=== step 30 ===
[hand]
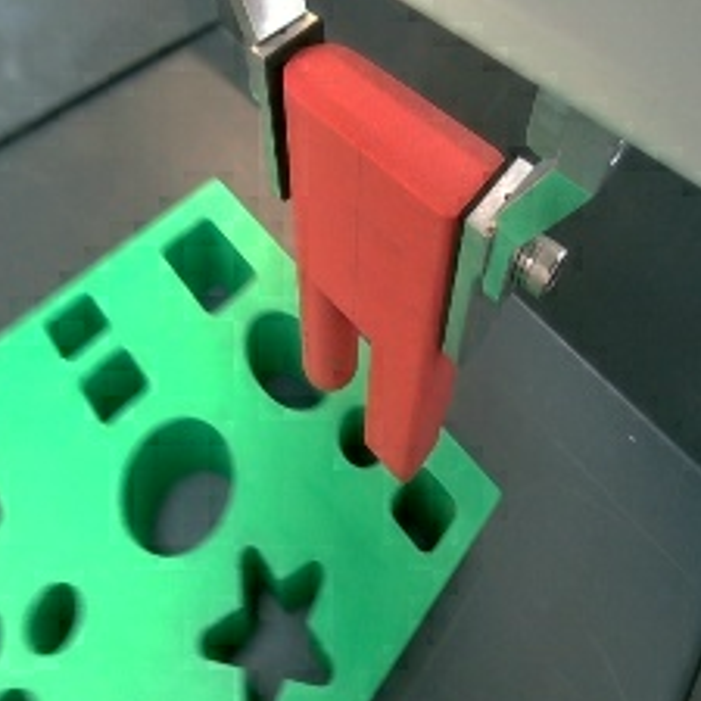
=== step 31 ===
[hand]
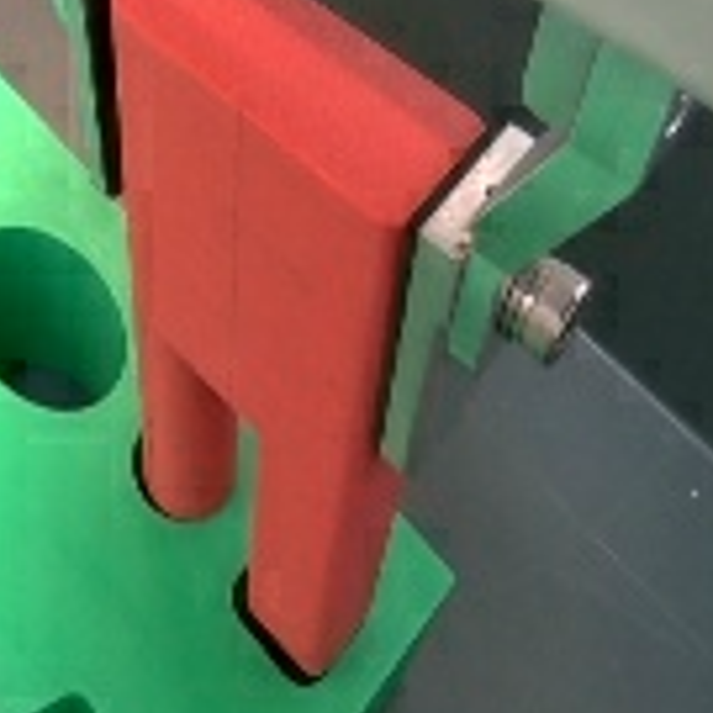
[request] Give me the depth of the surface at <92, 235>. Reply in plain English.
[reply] Roughly 0.232 m.
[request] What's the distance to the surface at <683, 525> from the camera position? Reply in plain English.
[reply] The camera is 0.293 m from the surface at <683, 525>.
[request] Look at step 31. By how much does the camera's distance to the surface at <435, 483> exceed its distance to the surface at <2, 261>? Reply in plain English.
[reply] About 0.044 m further away.
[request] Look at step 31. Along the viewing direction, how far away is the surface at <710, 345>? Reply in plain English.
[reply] Close to 0.302 m.
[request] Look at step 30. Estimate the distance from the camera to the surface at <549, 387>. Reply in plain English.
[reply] I'd estimate 0.323 m.
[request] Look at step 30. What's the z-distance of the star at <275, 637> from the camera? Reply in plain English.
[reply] I'd estimate 0.243 m.
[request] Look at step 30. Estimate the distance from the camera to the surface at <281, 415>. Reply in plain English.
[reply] The camera is 0.248 m from the surface at <281, 415>.
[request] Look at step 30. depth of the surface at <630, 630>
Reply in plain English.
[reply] The camera is 0.260 m from the surface at <630, 630>.
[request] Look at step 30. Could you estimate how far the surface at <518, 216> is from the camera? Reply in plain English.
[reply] The camera is 0.098 m from the surface at <518, 216>.
